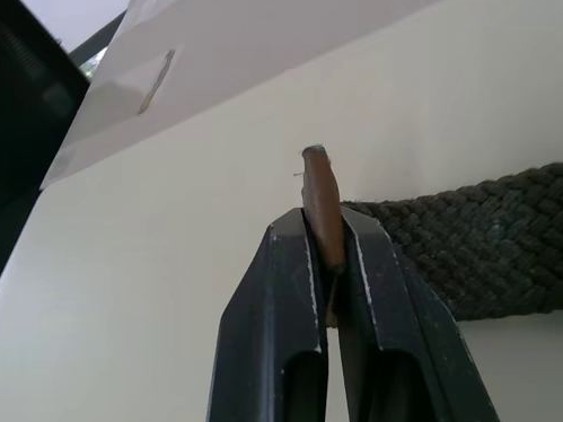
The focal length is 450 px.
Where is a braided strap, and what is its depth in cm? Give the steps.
Location: (546, 239)
Opposite edges: (495, 181), (522, 314)
Size in the image = √((522 - 495)² + (314 - 181)²) = 136 px
Actual size ≈ 3.1 cm
Distance = focal length × actual size / size in the image = 450 × 3.1 / 136 = 10.3 cm
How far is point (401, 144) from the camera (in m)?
0.133
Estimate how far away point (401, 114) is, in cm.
14.0
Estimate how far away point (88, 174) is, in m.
0.273
